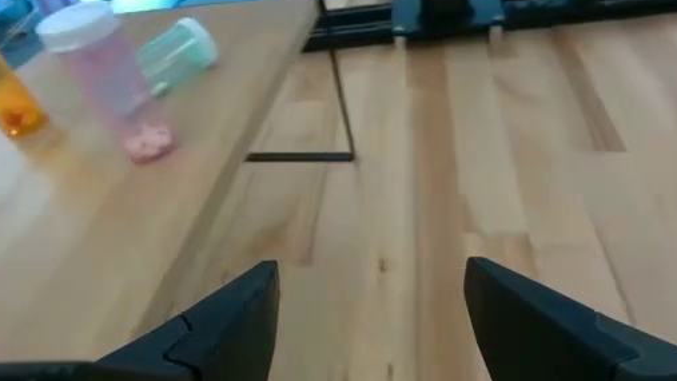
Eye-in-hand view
Q: If the pink bottle at pixel (79, 32) were dragged vertically to the bottom of the photo, would the bottom-left quarter contain it?
A: Yes.
Q: Would cropping away the right half of this picture keep the pink bottle at pixel (79, 32) in view?
A: Yes.
